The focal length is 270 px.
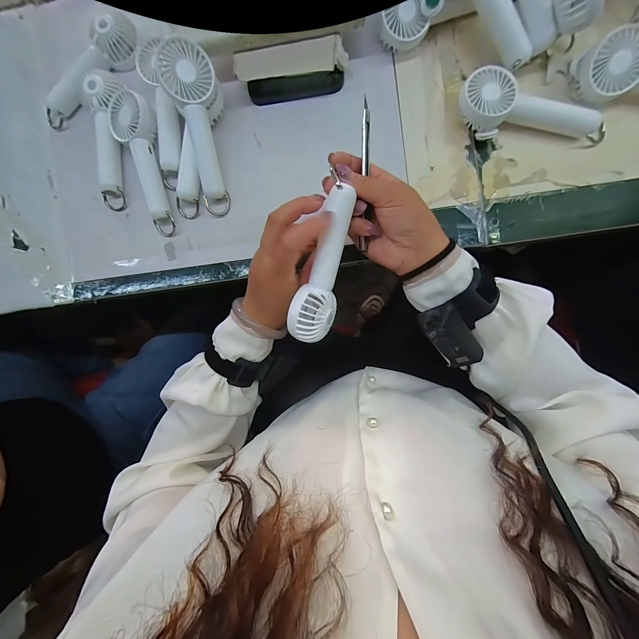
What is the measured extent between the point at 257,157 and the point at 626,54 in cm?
39.7

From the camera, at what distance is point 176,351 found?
0.610m

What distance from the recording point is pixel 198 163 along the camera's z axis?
1.064ft

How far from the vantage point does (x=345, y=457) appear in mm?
217

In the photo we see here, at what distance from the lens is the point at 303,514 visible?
6.85 inches

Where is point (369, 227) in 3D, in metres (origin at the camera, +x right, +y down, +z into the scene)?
(0.048, -0.089, 0.265)

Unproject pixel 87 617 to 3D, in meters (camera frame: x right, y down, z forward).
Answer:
(-0.130, 0.167, 0.153)

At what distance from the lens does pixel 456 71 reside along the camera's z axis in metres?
0.321

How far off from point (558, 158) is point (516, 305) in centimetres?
20.6

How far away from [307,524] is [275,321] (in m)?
0.179

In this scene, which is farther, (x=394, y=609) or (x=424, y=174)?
(x=424, y=174)

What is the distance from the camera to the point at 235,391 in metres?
0.312

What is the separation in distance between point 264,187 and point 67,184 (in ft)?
0.882

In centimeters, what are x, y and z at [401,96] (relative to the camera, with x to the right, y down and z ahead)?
(9.9, -26.8, 32.8)

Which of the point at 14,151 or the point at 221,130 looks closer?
the point at 221,130

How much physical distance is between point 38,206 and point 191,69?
28.0 centimetres

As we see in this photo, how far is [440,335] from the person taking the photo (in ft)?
0.761

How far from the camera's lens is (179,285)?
0.355 metres

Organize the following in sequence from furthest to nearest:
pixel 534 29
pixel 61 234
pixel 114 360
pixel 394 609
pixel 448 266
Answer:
pixel 114 360 → pixel 61 234 → pixel 534 29 → pixel 448 266 → pixel 394 609

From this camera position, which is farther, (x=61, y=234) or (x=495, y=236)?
(x=61, y=234)

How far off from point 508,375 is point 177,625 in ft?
0.974

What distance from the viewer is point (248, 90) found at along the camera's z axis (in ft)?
1.117

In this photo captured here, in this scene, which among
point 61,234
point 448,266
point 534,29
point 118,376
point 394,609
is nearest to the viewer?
point 394,609
